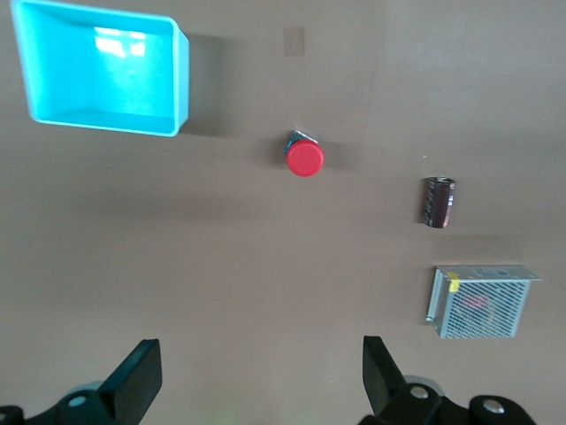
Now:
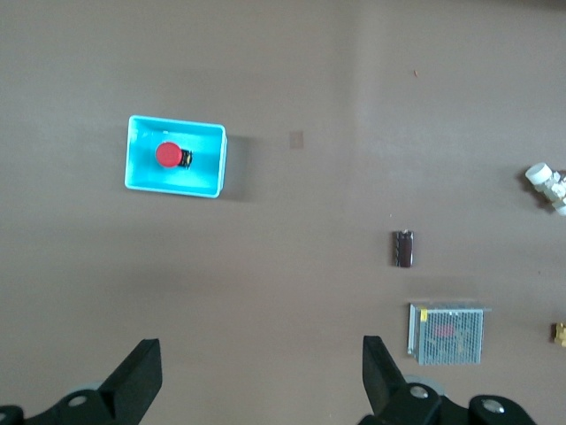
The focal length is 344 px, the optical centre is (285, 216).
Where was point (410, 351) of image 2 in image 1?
[430, 319]
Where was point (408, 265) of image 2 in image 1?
[441, 223]
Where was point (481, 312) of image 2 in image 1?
[526, 282]
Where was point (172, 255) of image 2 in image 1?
[128, 209]
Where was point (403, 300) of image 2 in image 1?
[428, 263]
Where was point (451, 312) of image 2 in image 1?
[489, 283]
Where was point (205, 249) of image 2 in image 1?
[171, 201]
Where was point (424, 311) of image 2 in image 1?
[455, 281]
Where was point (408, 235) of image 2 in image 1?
[445, 184]
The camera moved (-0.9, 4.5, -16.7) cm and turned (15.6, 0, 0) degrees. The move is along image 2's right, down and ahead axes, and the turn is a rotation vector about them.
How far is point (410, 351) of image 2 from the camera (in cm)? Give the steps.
Same point in image 1: (430, 319)
Lens distortion: small
Corrected for the turn = (430, 319) rotated by (-15.6, 0, 0) degrees = (449, 433)
Disparity in y = 433 − 351 = 82 px
Pixels from centre = 433 − 216 = 217 px
Depth = (focal length × move down − pixels from centre × move ahead) ÷ disparity = (344 × 4.5 − 217 × (-16.7)) ÷ 82 = (1548 − (-3623.9)) ÷ 82 = 5171.9 ÷ 82 = 63.1 cm
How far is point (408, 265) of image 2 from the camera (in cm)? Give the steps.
Same point in image 1: (441, 223)
Lens distortion: small
Corrected for the turn = (441, 223) rotated by (-15.6, 0, 0) degrees = (448, 320)
Disparity in y = 320 − 265 = 55 px
Pixels from centre = 320 − 216 = 104 px
Depth = (focal length × move down − pixels from centre × move ahead) ÷ disparity = (344 × 4.5 − 104 × (-16.7)) ÷ 55 = (1548 − (-1736.8)) ÷ 55 = 3284.8 ÷ 55 = 59.7 cm
